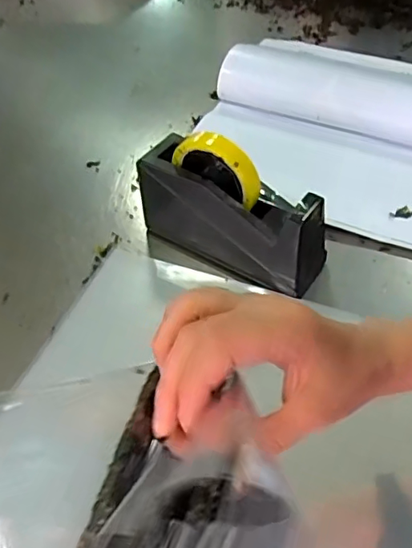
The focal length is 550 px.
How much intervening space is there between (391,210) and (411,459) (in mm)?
274

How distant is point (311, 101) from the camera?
0.73 meters

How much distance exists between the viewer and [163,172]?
1.828ft

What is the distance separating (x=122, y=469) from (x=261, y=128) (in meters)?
0.56

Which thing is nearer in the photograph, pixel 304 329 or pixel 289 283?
pixel 304 329

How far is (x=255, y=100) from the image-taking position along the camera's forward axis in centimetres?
76.4

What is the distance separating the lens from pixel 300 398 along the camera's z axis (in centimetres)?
26.6

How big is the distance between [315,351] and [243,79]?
58.7cm

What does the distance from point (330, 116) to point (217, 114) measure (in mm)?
159

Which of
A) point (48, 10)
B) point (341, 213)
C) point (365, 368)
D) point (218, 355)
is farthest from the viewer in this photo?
point (48, 10)

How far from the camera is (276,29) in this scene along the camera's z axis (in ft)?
3.10

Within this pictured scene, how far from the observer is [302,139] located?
71.6 cm

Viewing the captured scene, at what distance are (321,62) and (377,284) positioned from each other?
366 millimetres

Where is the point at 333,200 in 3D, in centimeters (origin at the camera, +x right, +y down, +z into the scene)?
(14.7, -8.5, 62.3)

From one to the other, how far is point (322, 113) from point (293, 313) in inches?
20.73

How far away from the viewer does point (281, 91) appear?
745 mm

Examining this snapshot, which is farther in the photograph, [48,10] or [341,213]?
[48,10]

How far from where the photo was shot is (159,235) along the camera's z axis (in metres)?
0.62

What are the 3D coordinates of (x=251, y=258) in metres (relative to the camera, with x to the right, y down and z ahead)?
(0.047, -0.016, 0.563)

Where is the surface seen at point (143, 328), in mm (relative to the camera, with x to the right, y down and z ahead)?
(-62, 54, 557)

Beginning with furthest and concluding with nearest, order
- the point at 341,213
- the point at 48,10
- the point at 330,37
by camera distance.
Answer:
the point at 48,10
the point at 330,37
the point at 341,213

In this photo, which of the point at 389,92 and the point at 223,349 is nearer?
the point at 223,349

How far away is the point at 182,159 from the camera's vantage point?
55.3 cm
